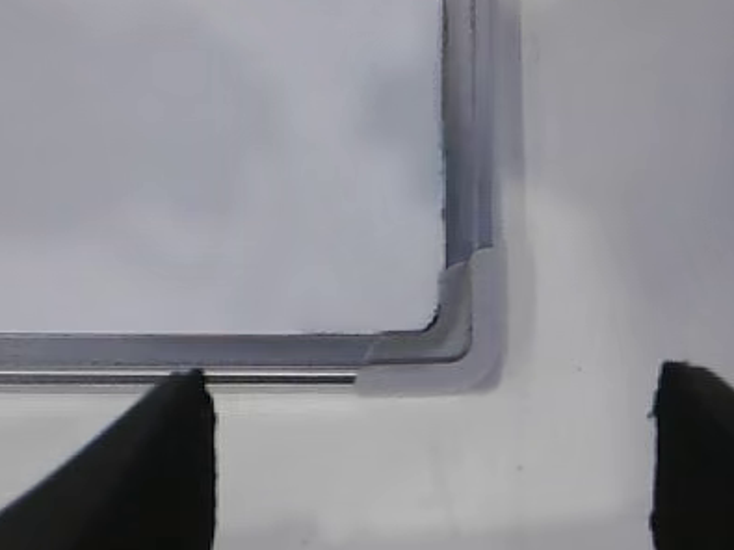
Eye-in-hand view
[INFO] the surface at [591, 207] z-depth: 0.323 m
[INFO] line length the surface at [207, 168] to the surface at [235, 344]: 0.065 m
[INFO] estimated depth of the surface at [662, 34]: 0.336 m
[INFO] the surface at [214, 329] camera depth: 0.313 m
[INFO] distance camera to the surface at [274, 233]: 0.320 m
